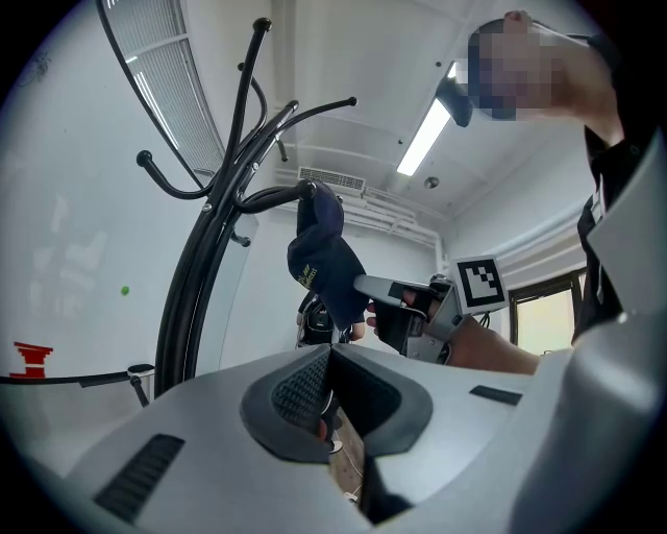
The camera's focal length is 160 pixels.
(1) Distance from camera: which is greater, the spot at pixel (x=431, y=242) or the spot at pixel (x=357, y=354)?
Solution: The spot at pixel (x=431, y=242).
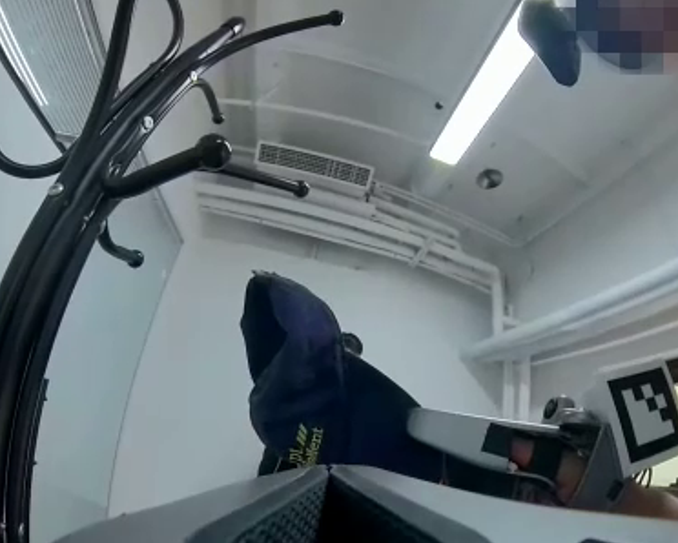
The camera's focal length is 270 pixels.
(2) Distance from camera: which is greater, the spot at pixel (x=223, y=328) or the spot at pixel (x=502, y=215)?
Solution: The spot at pixel (x=502, y=215).
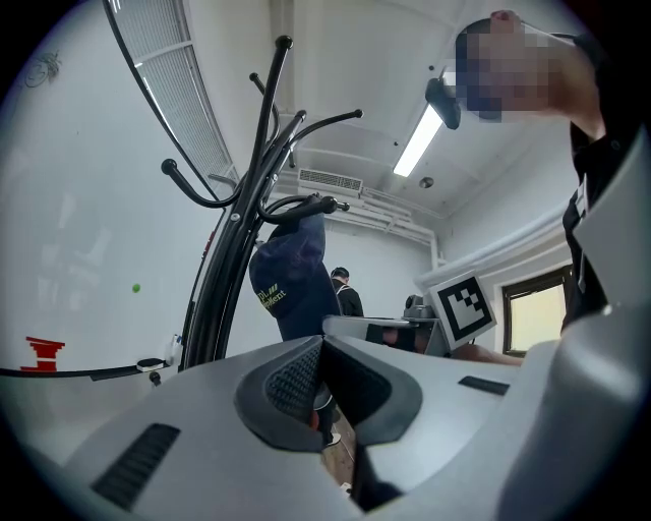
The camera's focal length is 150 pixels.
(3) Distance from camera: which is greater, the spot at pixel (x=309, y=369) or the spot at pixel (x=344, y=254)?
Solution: The spot at pixel (x=344, y=254).
